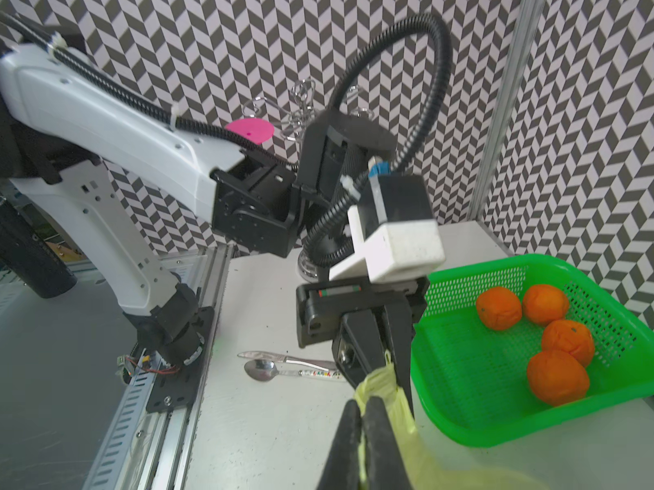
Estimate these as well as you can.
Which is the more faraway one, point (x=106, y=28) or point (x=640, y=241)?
point (x=106, y=28)
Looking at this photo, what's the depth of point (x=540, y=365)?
15.4 in
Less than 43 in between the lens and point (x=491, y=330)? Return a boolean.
true
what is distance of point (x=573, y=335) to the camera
16.2 in
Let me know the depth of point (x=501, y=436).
12.1 in
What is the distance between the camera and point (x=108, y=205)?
13.9 in
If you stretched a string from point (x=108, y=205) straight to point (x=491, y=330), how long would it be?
25.4 in
